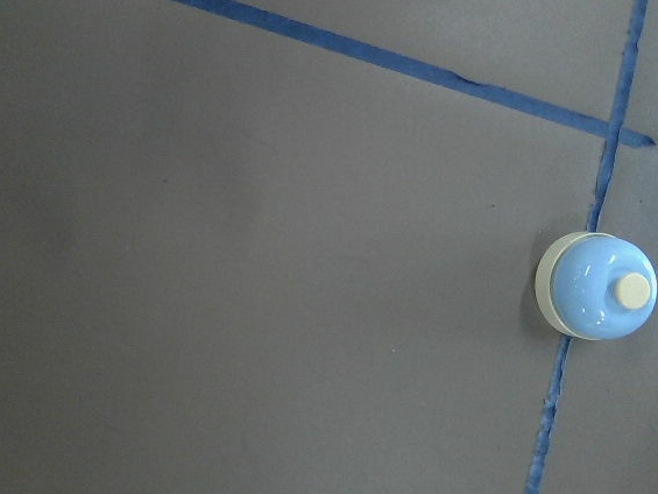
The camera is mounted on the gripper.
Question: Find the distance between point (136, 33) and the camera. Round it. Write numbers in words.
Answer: Twenty-seven centimetres.

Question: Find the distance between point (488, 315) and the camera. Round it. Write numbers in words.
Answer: Thirty-two centimetres.

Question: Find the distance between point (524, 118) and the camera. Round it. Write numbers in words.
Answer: Thirty-two centimetres.

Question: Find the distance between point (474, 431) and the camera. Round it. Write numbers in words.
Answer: Thirty-two centimetres.

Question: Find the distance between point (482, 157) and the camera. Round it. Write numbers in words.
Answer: Thirty-two centimetres.

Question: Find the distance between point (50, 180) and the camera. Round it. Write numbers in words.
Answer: Twenty-seven centimetres.

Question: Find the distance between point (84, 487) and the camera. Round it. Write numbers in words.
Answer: Twenty-seven centimetres.

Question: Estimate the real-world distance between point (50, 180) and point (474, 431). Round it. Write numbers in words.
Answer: Twenty-seven centimetres.

